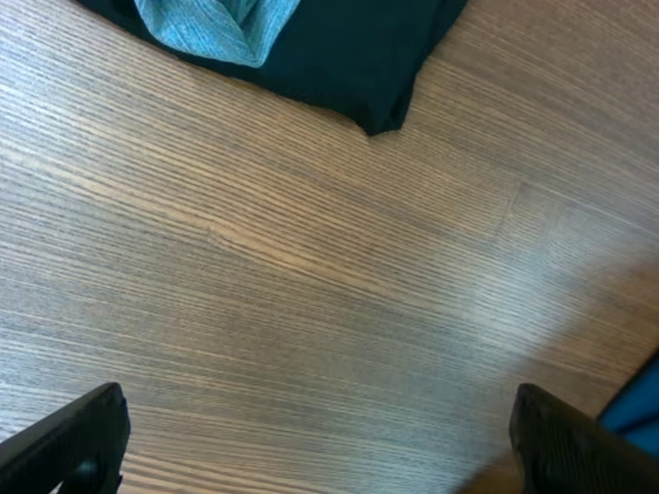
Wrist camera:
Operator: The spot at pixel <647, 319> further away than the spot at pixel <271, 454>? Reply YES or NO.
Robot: YES.
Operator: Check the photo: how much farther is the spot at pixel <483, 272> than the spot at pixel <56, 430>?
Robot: 20.7cm.
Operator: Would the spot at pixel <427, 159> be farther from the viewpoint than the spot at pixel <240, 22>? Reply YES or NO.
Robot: YES.
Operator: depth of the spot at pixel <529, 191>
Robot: 27.8cm.
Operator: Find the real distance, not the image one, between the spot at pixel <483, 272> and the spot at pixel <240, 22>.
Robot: 19.6cm.
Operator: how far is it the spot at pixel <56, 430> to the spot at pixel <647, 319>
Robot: 37.3cm.
